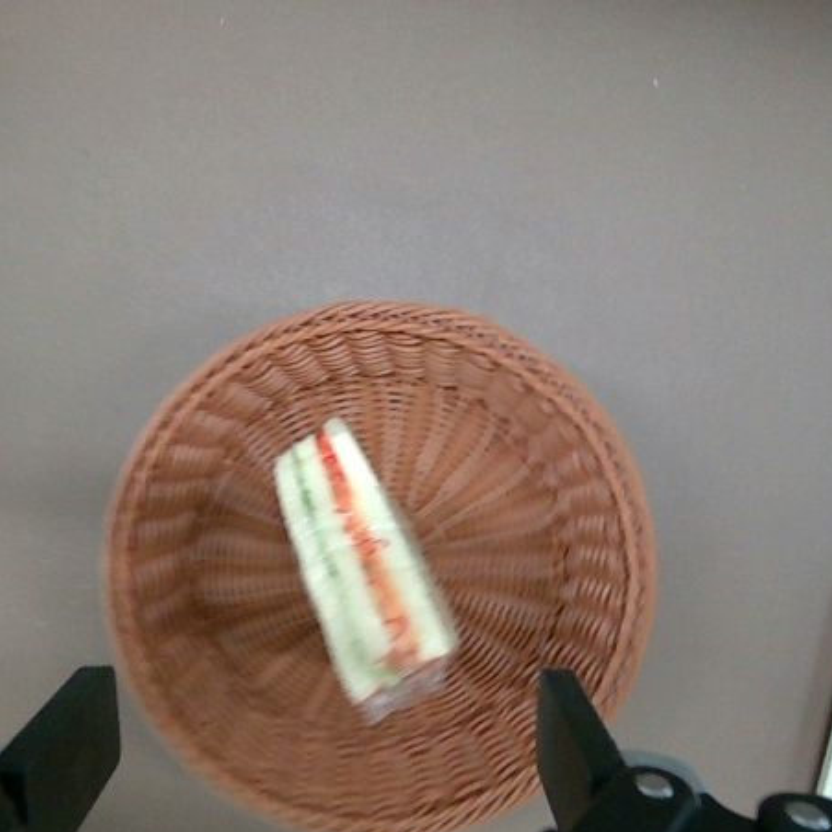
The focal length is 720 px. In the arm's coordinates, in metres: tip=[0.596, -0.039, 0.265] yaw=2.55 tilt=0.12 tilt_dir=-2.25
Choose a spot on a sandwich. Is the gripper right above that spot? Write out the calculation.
Sandwich: at (365, 562)
Where the gripper would land: (355, 545)
Offset right in the picture: about 0.004 m
Offset up in the picture: about -0.007 m
Picture right, in the arm's axes = (cos(yaw), sin(yaw)) = (cos(2.55), sin(2.55)) = (-0.830, 0.558)
Picture up, in the arm's axes = (-sin(yaw), cos(yaw)) = (-0.558, -0.830)
Move = offset right * picture right + offset up * picture up = 0.004 * (-0.830, 0.558) + (-0.007) * (-0.558, -0.830) = (0.001, 0.008) m
Goal = tip + move = (0.596, -0.039) + (0.001, 0.008) = (0.597, -0.031) m
Length of the move = sqrt(0.001^2 + 0.008^2) = 0.008 m
Lined up (within 0.02 m)? 0.008 < 0.02, so yes
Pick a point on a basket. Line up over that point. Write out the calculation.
Basket: at (197, 551)
Where the gripper would land: (355, 545)
Offset right in the picture: about -0.095 m
Offset up in the picture: about -0.017 m
Picture right, in the arm's axes = (cos(yaw), sin(yaw)) = (cos(2.55), sin(2.55)) = (-0.830, 0.558)
Picture up, in the arm's axes = (-sin(yaw), cos(yaw)) = (-0.558, -0.830)
Move = offset right * picture right + offset up * picture up = -0.095 * (-0.830, 0.558) + (-0.017) * (-0.558, -0.830) = (0.088, -0.039) m
Goal = tip + move = (0.596, -0.039) + (0.088, -0.039) = (0.684, -0.078) m
Length of the move = sqrt(0.088^2 + (-0.039)^2) = 0.096 m
Already lined up (within 0.02 m)? 0.096 >= 0.02, so no
